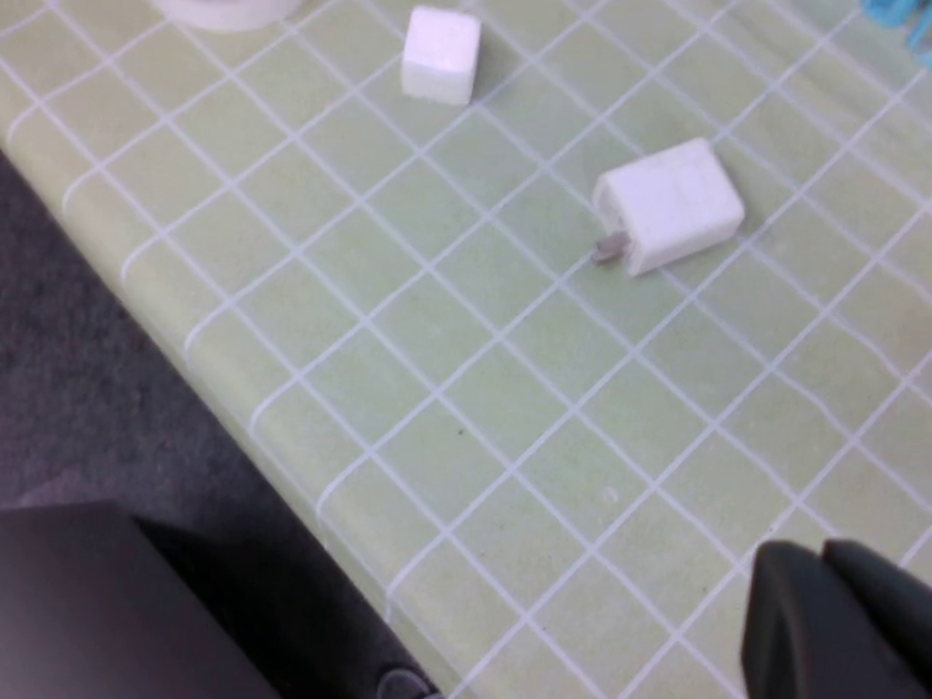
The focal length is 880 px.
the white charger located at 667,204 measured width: 0.058 meters
